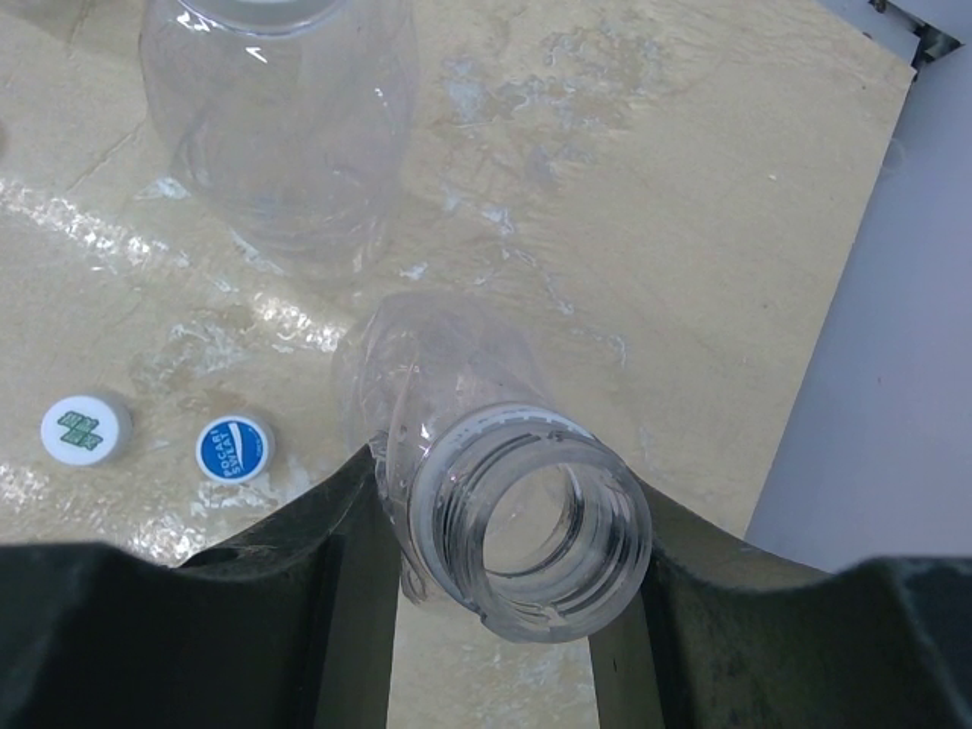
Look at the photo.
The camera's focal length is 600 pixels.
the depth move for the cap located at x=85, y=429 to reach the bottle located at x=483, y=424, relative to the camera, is closer
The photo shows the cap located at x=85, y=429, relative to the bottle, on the left.
